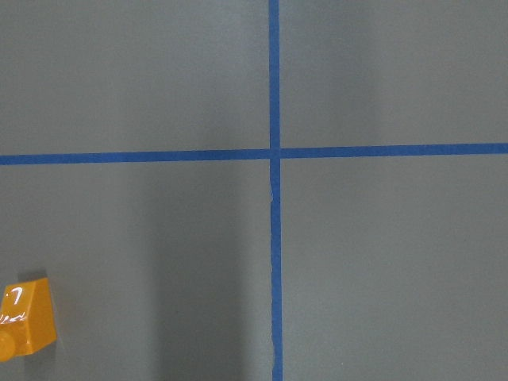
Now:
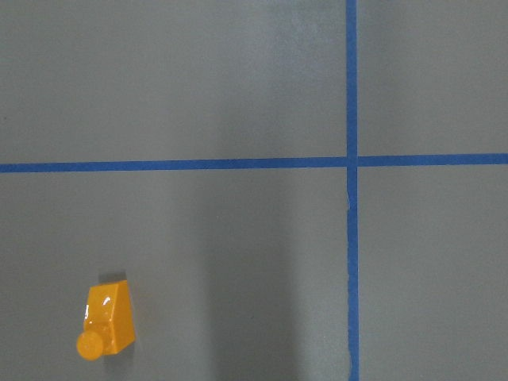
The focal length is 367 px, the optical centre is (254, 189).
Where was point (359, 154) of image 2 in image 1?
[282, 146]
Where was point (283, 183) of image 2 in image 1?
[208, 176]
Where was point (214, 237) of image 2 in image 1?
[138, 232]
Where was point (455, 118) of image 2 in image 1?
[373, 111]
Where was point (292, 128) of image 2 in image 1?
[216, 120]
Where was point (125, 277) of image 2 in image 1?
[45, 275]
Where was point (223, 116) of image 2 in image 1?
[146, 107]
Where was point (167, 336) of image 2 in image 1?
[90, 334]
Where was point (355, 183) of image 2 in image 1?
[279, 175]
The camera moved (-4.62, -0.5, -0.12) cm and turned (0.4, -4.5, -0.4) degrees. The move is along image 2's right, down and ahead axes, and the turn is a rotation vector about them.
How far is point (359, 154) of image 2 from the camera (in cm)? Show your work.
Match in image 1: (282, 146)
Lens distortion: small
Corrected for the turn = (282, 146) rotated by (-0.4, 4.5, 0.4) degrees = (311, 149)
Disparity in x = 311 - 359 = -48 px
Pixels from centre = 311 - 254 = 57 px
Depth = (focal length * move right - pixels from centre * move ahead) / disparity = (367 * (-4.62) - 57 * (-0.12)) / (-48) = (-1695.54 - (-6.84)) / (-48) = -1688.7 / (-48) = 35.2 cm
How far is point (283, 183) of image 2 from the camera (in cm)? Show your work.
Match in image 1: (208, 176)
Lens distortion: small
Corrected for the turn = (208, 176) rotated by (-0.4, 4.5, 0.4) degrees = (237, 178)
Disparity in x = 237 - 283 = -46 px
Pixels from centre = 237 - 254 = -17 px
Depth = (focal length * move right - pixels from centre * move ahead) / disparity = (367 * (-4.62) - (-17) * (-0.12)) / (-46) = (-1695.54 - 2.04) / (-46) = -1697.58 / (-46) = 36.9 cm
